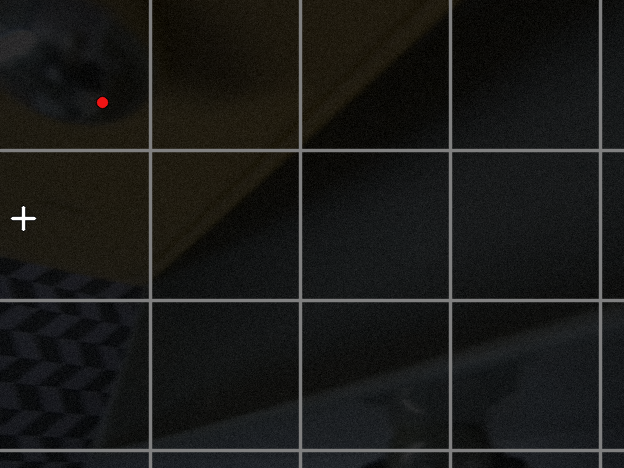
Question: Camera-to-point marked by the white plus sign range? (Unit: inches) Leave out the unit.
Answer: 4.7

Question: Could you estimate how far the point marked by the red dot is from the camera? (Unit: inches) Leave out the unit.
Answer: 2.2

